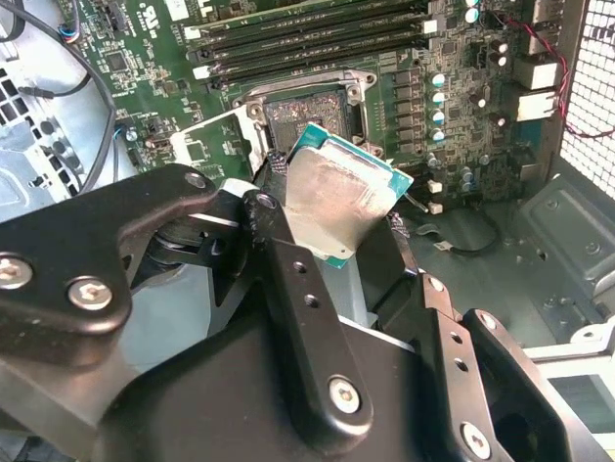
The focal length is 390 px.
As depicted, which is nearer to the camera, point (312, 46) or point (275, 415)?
point (275, 415)

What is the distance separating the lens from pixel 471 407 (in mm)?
73

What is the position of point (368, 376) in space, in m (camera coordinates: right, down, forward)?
(0.012, 0.029, 0.077)

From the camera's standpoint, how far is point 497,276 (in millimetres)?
264

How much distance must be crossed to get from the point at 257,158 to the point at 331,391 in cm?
24.7

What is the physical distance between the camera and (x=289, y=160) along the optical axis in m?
0.138

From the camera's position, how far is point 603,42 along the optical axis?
0.659ft

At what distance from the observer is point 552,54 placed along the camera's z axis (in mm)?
238

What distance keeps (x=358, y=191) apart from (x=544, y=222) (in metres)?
0.171

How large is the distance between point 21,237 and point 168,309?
0.251 meters

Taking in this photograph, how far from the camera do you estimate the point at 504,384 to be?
9.8 centimetres

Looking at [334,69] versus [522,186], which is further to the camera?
[522,186]

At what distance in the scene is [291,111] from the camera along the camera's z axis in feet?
0.906

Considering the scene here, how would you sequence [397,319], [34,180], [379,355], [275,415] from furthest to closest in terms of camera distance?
[34,180] → [397,319] → [379,355] → [275,415]

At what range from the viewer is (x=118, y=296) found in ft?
0.204

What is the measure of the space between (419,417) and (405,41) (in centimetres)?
24.0

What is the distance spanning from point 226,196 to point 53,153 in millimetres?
263

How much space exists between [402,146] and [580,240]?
0.421 feet

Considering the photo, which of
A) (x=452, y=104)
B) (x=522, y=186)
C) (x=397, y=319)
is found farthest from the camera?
(x=522, y=186)

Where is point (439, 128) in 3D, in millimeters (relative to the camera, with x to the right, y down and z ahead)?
(97, -75, 285)

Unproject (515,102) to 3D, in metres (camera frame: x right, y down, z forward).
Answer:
(0.137, -0.084, 0.253)

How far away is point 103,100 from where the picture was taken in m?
0.289

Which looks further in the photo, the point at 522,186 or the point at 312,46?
the point at 522,186
